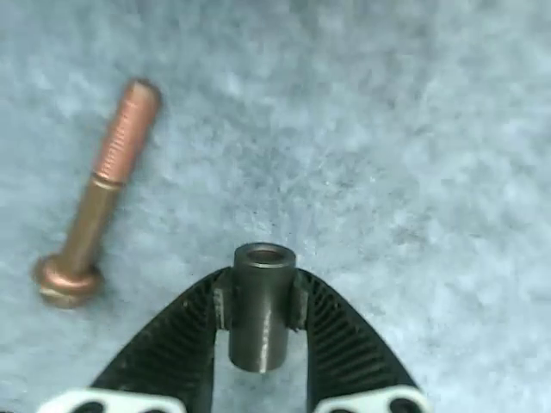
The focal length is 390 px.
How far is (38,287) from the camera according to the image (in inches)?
4.82

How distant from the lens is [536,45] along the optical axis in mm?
95

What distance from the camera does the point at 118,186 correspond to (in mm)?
108

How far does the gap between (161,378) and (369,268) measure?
2.93 inches

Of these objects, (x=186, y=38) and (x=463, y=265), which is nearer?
(x=186, y=38)

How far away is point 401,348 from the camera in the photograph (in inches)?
5.80

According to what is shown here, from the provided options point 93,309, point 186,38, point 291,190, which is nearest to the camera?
point 186,38

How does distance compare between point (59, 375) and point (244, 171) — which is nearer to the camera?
point (244, 171)

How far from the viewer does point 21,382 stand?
0.159m

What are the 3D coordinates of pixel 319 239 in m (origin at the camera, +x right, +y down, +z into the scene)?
(0.011, 0.011, 0.124)

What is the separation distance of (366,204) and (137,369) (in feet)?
0.245

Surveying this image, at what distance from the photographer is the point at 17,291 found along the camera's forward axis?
136mm

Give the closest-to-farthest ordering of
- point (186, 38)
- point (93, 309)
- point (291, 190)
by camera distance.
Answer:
1. point (186, 38)
2. point (291, 190)
3. point (93, 309)

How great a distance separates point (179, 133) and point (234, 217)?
0.030 m

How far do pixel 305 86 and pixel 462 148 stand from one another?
47mm

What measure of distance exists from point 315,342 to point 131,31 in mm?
88

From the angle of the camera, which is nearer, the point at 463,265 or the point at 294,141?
the point at 294,141

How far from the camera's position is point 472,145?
108 mm

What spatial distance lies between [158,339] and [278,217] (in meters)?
0.049

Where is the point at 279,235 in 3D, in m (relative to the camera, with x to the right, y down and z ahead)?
(-0.002, 0.009, 0.124)

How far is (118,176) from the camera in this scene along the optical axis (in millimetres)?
106

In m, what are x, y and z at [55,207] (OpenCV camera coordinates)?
(-0.071, 0.000, 0.120)

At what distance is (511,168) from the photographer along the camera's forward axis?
0.364 feet
